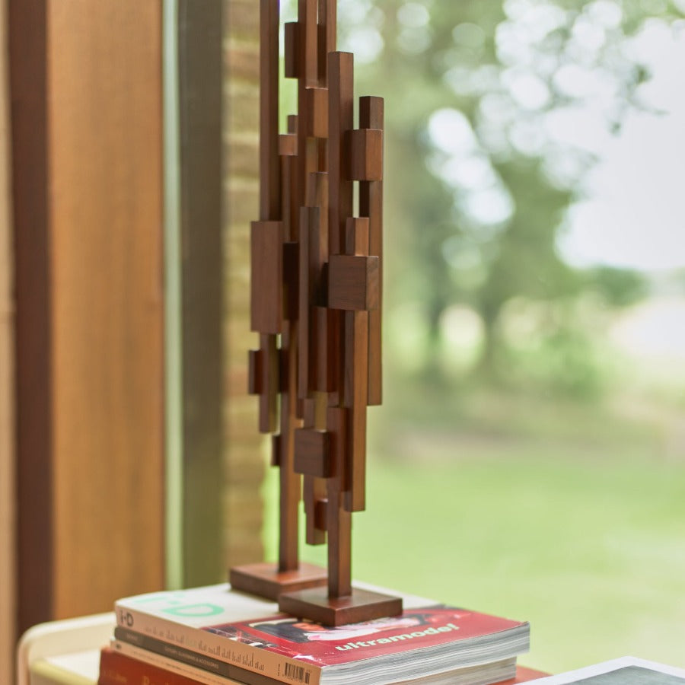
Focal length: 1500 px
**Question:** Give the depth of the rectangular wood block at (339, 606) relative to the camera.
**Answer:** 4.0ft

